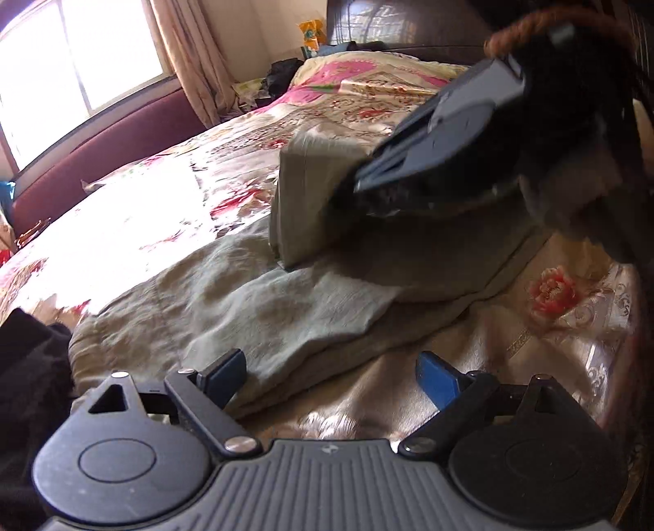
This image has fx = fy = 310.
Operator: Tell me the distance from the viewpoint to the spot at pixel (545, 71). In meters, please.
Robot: 0.061 meters
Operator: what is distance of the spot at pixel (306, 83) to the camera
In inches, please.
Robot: 40.7 inches
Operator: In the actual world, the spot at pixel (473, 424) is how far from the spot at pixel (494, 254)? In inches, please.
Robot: 6.8 inches
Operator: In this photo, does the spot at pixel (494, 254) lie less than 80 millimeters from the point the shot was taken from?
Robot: nope
